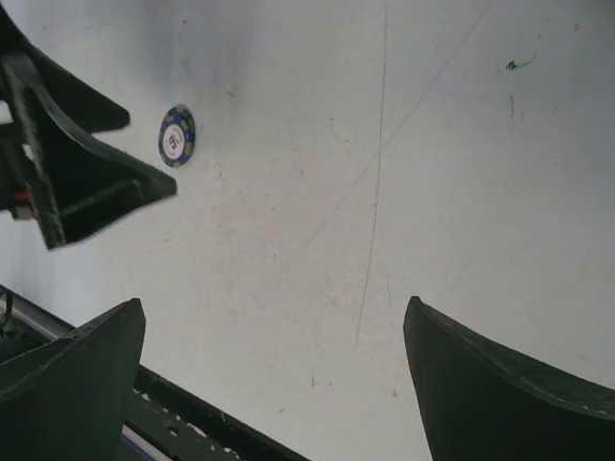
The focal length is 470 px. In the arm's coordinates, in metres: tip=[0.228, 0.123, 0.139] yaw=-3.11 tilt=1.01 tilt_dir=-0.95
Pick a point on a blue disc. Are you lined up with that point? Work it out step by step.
Blue disc: at (177, 129)
Going straight down, the gripper lands at: (436, 268)
Offset right in the picture ≈ -0.206 m
Offset up in the picture ≈ 0.091 m
Picture right, in the arm's axes = (cos(yaw), sin(yaw)) = (cos(-3.11), sin(-3.11)) = (-1.000, -0.032)
Picture up, in the arm's axes = (-sin(yaw), cos(yaw)) = (0.032, -1.000)
Move = offset right × picture right + offset up × picture up = -0.206 × (-1.000, -0.032) + 0.091 × (0.032, -1.000) = (0.209, -0.084) m
Target = tip + move = (0.228, 0.123) + (0.209, -0.084) = (0.437, 0.039) m
Length of the move = √(0.209² + (-0.084)²) = 0.225 m
Lined up (within 0.02 m)? 0.225 ≥ 0.02, so no
